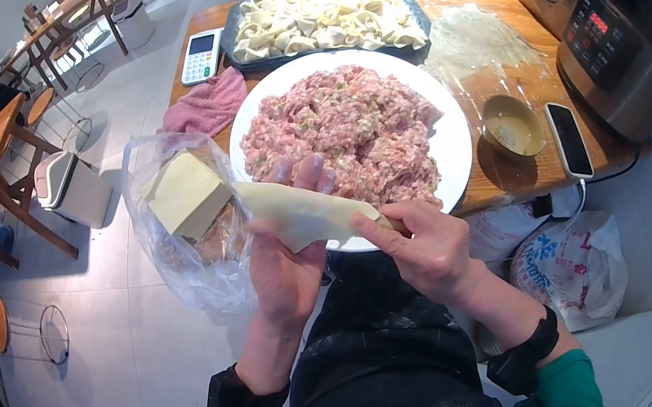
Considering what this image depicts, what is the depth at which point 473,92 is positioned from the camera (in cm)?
46.7

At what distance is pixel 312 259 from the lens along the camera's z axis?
0.888 feet

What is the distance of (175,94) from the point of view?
19.78 inches

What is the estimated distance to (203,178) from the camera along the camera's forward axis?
0.37 meters

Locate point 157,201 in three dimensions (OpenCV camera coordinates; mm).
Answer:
(-235, -2, 358)

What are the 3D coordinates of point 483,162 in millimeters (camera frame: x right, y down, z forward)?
(249, -64, 409)

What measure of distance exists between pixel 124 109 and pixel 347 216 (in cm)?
208.0

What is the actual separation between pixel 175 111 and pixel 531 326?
581 millimetres

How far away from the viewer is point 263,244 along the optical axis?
0.723 ft

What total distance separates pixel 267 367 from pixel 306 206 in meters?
0.17

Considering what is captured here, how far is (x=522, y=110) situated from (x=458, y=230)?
311 mm

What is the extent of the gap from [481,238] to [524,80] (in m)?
0.58

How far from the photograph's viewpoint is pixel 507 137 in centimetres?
40.2

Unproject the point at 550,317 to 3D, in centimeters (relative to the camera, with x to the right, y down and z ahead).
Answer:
(25.3, 13.2, 23.8)

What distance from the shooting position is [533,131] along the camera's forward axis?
382mm

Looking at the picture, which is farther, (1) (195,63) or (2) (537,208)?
(2) (537,208)

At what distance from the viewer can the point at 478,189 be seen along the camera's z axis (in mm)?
393

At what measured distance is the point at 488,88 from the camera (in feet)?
1.54

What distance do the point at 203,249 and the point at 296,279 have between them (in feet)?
0.59
